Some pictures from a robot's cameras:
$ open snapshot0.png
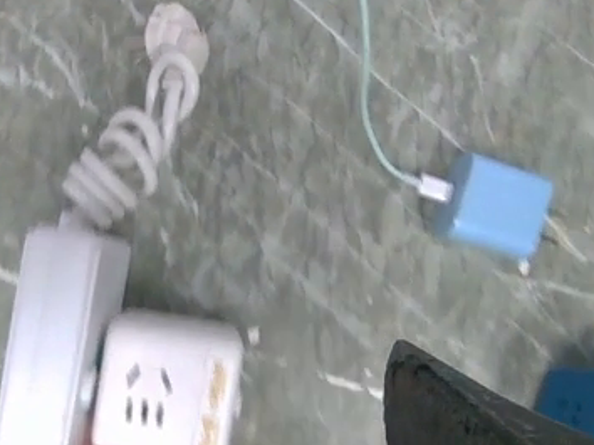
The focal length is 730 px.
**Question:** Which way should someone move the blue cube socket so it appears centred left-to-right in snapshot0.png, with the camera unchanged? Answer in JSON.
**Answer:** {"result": "left"}

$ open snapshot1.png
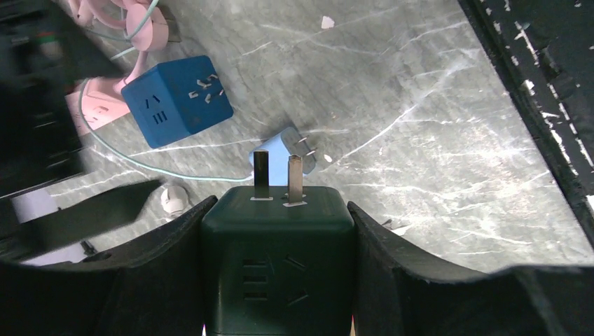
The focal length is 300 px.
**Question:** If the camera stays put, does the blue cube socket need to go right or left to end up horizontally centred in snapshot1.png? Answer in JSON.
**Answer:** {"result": "right"}

